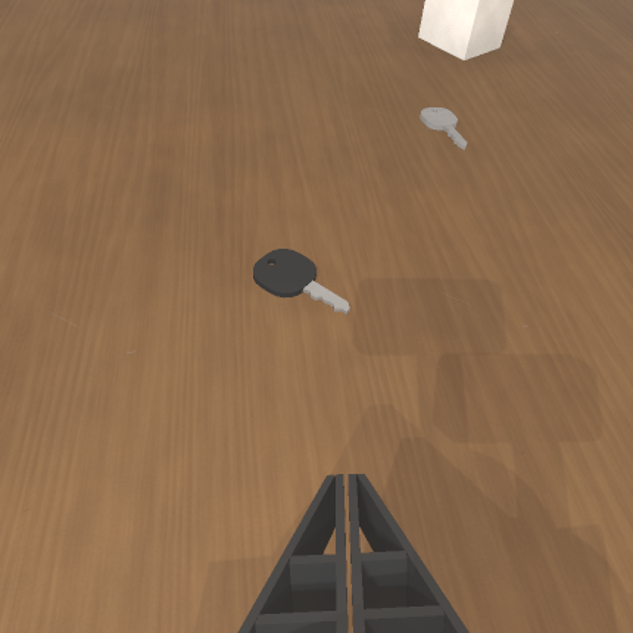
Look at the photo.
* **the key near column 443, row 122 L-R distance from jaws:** 6.9 centimeters right
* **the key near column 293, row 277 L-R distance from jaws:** 2.0 centimeters left
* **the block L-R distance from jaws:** 9.9 centimeters right
